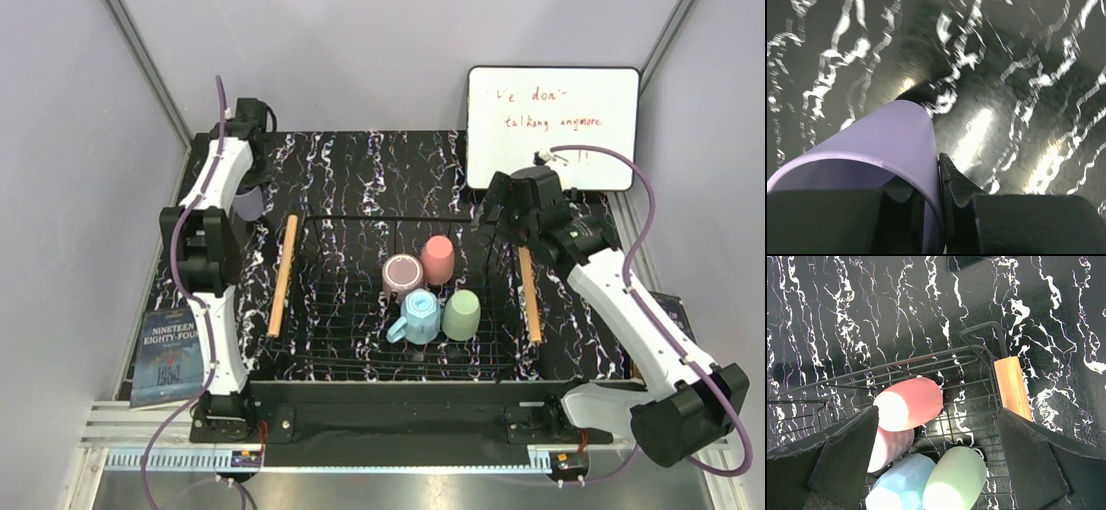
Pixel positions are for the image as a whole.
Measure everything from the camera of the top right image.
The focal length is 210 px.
What's the z-distance of the lavender cup at [888, 138] from the camera (cm)? Spell it out.
Answer:
Ten centimetres
What is the true 3D distance from the lavender cup at [888, 138] to the spot at pixel [817, 61] (cm)? Spell it out.
Answer:
Nineteen centimetres
Which one's further back, the spot at pixel [786, 178] or the spot at pixel [865, 37]?
Answer:
The spot at pixel [865, 37]
distance from camera to the spot at pixel [990, 146] (cm)? Spell it out.
Answer:
Twenty-four centimetres
Please tell me the depth of the spot at pixel [817, 61] as seen from the camera. I need it in cm. Spell it out.
Answer:
Twenty-three centimetres
Estimate the distance that separates the spot at pixel [786, 178] and the spot at pixel [828, 180]. I need it in cm. Spell it out.
Answer:
Three centimetres
Let me know whether the spot at pixel [929, 146] is farther from the camera than 6 centimetres.
Answer:
Yes
In terms of distance from the camera, by what margin does the spot at pixel [955, 123] exceed the spot at pixel [828, 180] (cm)? Spell it out.
Answer:
Eleven centimetres
